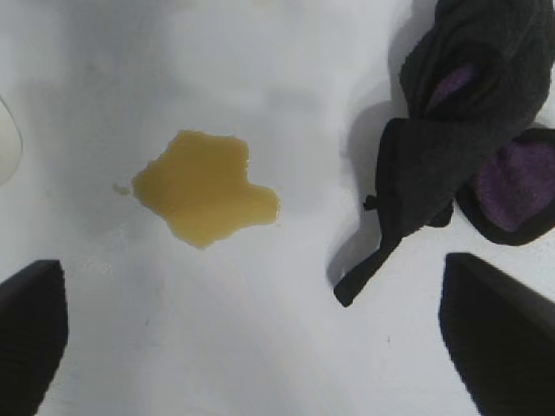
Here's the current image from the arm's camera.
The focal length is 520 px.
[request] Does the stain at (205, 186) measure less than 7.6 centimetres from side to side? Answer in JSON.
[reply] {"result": true}
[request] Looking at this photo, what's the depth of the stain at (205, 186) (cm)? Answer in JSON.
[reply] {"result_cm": 27.0}
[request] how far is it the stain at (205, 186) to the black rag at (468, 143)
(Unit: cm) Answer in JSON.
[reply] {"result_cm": 13.0}
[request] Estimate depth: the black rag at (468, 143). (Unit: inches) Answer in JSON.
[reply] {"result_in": 7.7}
